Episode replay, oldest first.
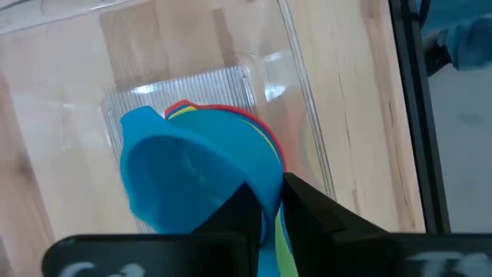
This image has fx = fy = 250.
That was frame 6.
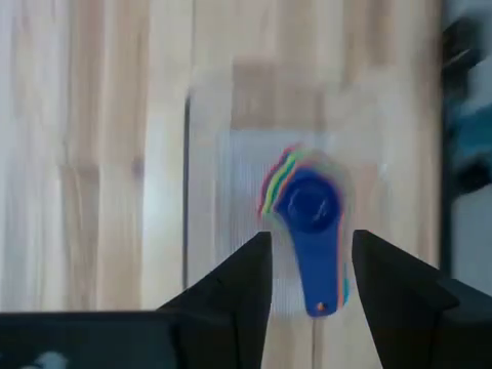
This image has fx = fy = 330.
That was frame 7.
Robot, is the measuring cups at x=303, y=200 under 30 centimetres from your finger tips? Yes.
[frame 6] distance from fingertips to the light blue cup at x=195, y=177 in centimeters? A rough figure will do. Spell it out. Four centimetres.
